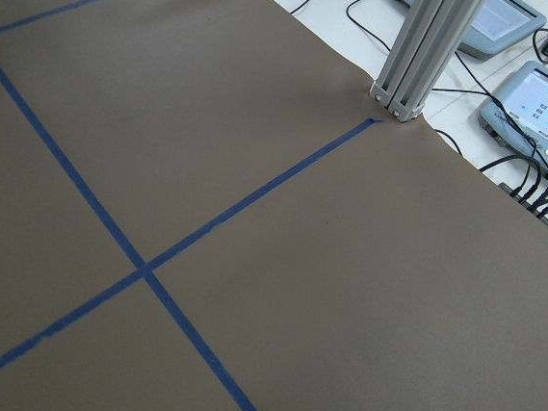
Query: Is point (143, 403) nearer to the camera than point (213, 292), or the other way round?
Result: point (143, 403)
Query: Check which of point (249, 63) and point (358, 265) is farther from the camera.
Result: point (249, 63)
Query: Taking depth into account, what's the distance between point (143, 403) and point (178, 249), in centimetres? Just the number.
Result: 14.3
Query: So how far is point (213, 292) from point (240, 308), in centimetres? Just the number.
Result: 3.1
